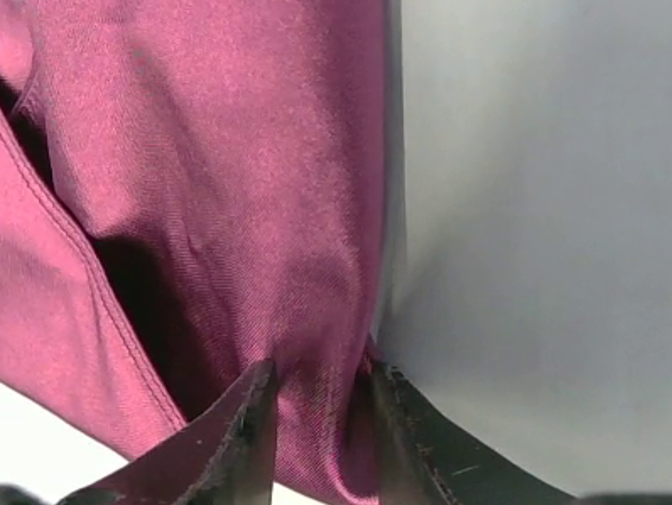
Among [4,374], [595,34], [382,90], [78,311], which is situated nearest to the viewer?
[595,34]

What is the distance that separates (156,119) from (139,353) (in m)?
0.063

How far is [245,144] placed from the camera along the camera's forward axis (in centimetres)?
13.5

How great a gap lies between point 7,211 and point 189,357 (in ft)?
0.284

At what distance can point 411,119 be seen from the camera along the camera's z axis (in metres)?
0.123

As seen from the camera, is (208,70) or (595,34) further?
(208,70)

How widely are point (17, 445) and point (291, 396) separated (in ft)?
0.842

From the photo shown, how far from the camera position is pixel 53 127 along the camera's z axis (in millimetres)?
174

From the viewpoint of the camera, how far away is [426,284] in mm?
133

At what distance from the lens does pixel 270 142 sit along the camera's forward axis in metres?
0.131

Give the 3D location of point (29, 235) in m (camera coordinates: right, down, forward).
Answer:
(-0.094, -0.005, 0.202)

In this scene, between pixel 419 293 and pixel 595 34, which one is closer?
pixel 595 34

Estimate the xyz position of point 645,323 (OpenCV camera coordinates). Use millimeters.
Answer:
(51, 12, 107)

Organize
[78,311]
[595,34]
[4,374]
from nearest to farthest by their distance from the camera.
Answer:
1. [595,34]
2. [78,311]
3. [4,374]

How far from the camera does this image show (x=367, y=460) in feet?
0.480

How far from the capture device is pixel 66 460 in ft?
0.983

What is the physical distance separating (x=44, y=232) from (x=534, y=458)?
0.150 m

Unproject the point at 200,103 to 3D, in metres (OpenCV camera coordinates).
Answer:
(-0.028, -0.031, 0.139)

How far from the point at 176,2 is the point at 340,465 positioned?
10.3cm

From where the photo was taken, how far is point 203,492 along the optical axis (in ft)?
0.247

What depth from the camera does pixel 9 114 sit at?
19.8 cm

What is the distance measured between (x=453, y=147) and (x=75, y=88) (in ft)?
0.319

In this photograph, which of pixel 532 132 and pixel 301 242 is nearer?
pixel 532 132
